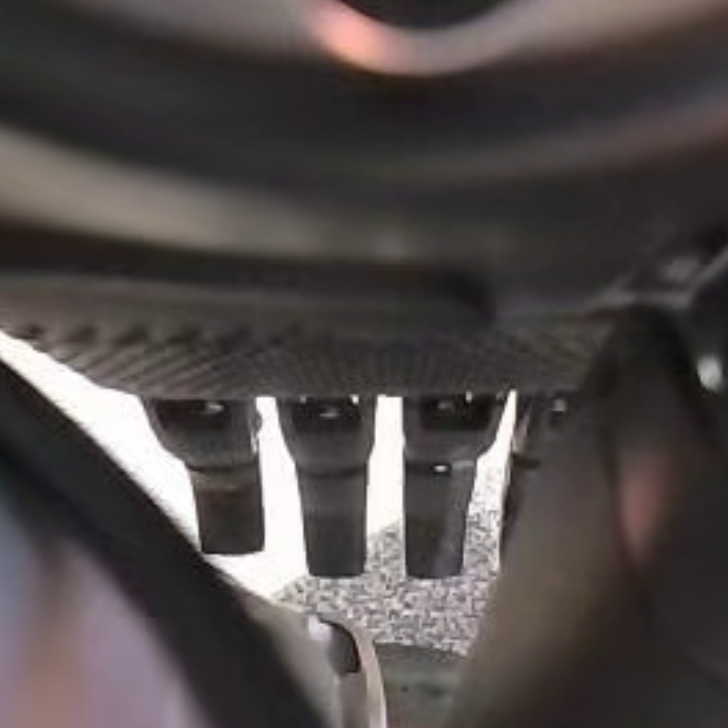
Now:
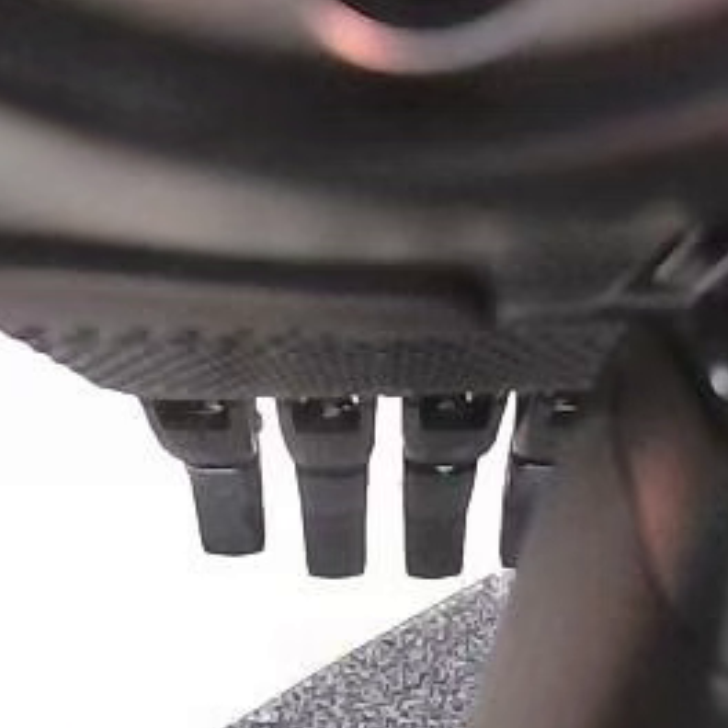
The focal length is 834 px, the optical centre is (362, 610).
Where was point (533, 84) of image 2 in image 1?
on the gripper
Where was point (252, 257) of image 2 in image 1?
on the gripper
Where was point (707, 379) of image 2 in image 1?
on the gripper
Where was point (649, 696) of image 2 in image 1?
on the gripper
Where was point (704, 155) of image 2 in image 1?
on the gripper
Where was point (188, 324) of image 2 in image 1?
on the gripper
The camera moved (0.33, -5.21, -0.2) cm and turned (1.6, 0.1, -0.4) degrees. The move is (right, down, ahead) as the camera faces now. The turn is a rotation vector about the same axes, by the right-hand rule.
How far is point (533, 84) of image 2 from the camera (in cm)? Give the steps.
Same point in image 1: it moves with the camera, so can't triangulate
Estimated depth ≈ 4.7 cm
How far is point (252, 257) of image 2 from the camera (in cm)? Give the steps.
Same point in image 1: it moves with the camera, so can't triangulate
Estimated depth ≈ 5.7 cm
